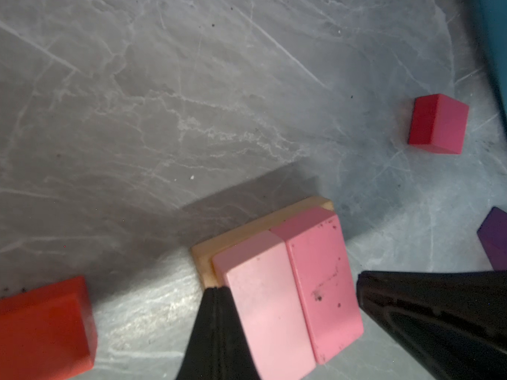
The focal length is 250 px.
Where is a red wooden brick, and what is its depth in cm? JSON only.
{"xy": [438, 130], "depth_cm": 15.5}
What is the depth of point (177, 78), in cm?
11.6
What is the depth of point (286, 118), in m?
0.135
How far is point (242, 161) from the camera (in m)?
0.128
